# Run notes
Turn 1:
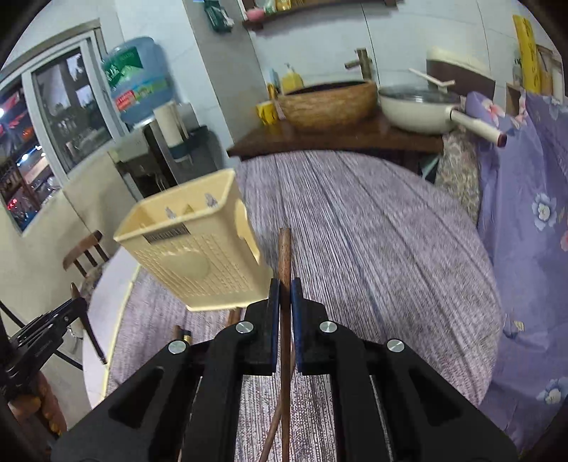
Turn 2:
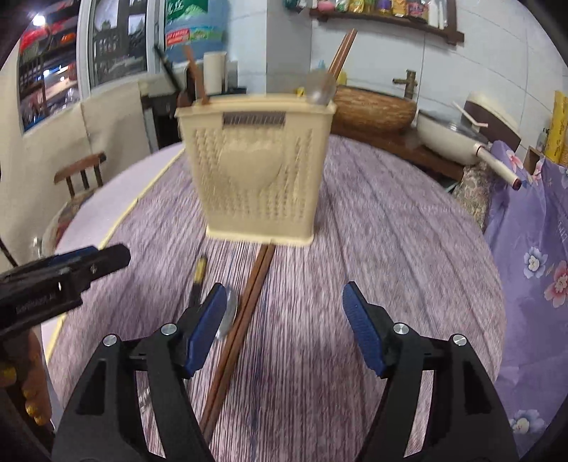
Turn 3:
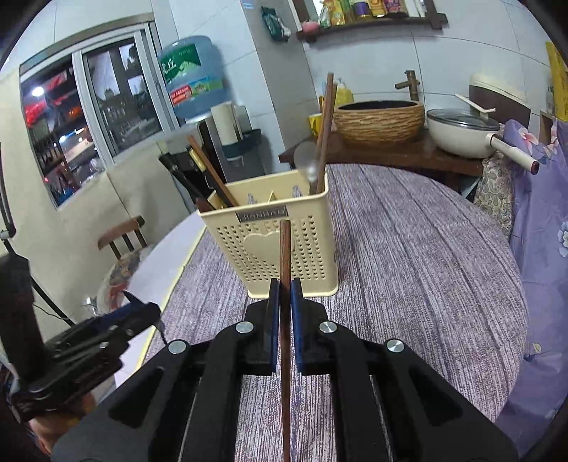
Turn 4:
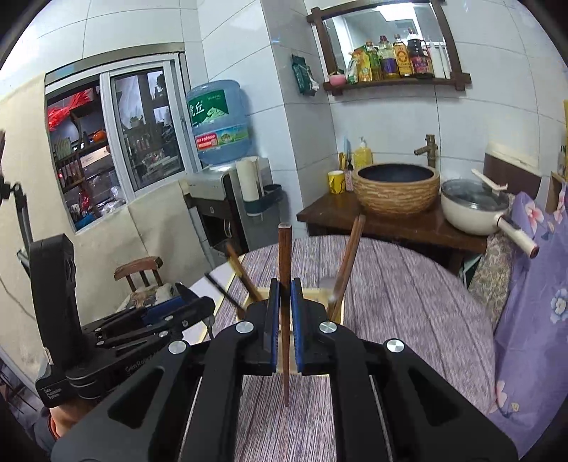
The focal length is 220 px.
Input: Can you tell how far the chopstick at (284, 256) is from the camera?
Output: ~114 mm
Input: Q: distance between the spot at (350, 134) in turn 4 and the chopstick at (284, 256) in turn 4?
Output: ~1158 mm
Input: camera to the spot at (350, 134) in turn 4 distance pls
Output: ~1077 mm
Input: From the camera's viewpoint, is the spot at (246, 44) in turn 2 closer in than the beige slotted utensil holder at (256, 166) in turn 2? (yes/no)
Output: no
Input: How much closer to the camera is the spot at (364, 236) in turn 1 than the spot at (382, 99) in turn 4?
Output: 566 mm
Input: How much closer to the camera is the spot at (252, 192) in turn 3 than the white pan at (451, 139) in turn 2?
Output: 192 mm
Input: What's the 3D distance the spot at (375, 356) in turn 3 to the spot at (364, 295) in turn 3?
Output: ~217 mm
